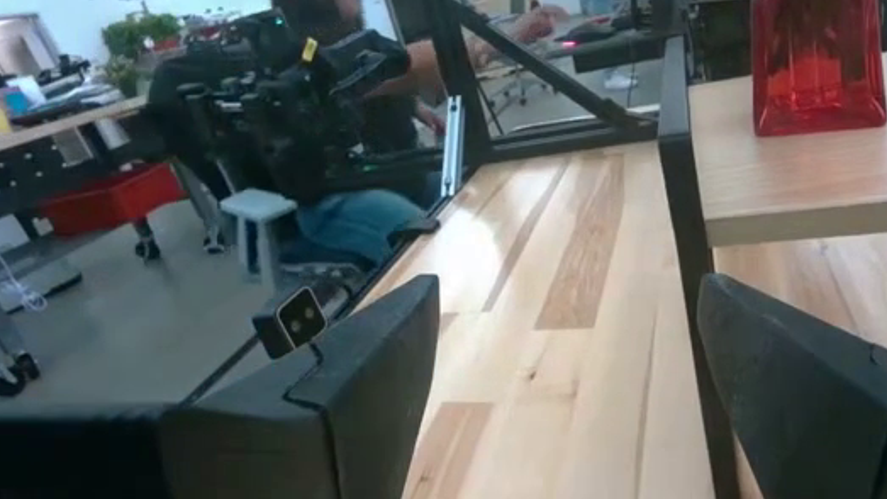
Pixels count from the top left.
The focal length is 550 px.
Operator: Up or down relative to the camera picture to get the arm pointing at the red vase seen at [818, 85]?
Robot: up
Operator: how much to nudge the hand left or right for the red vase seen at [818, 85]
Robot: 118 millimetres to the right
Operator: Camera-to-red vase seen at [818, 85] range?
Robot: approx. 234 millimetres
